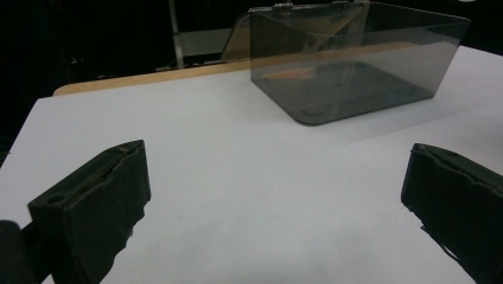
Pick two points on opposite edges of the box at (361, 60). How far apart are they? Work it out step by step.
True span ~ 25.6 cm
Edge pixels: (252, 67), (453, 55)
Span in the image = sqrt((453 - 252)**2 + (67 - 55)**2) = 201 px
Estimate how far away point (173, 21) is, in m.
1.519
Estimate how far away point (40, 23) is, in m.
0.939
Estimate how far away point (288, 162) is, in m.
0.243
